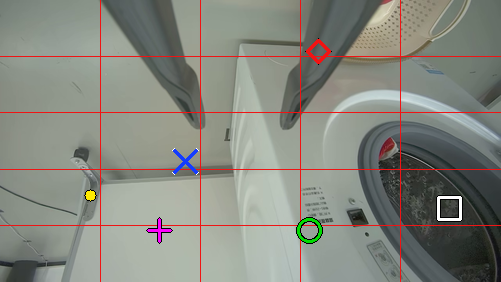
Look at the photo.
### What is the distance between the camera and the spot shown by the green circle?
22.4 centimetres.

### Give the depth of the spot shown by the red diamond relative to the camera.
6.6 centimetres.

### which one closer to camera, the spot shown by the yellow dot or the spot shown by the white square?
The spot shown by the white square.

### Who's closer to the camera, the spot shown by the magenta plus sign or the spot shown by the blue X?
The spot shown by the magenta plus sign.

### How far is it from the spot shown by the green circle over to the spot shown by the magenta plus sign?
77.1 centimetres.

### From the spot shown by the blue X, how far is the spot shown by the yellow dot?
41.9 centimetres.

